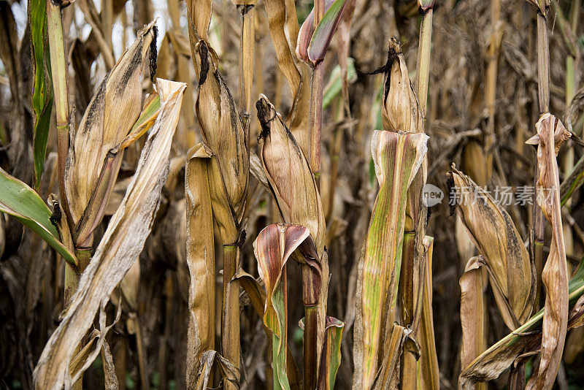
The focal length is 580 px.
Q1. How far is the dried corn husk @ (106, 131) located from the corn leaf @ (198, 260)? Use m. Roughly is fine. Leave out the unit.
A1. 0.18

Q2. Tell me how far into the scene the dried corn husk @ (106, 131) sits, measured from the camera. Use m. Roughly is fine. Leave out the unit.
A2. 0.65

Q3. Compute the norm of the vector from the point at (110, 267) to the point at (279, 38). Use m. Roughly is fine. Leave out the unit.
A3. 0.33

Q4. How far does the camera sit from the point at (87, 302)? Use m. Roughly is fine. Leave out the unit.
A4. 0.59

